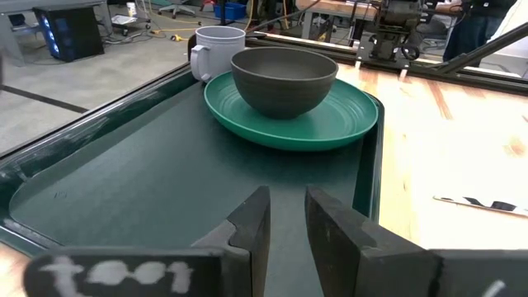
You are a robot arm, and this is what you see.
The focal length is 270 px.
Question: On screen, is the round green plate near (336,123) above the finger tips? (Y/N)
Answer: Y

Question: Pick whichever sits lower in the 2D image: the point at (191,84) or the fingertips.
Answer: The fingertips

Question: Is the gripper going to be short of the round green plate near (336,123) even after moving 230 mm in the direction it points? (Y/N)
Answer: Y

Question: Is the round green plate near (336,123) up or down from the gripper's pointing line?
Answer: Down

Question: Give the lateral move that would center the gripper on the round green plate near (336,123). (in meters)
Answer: Right: 0.094 m

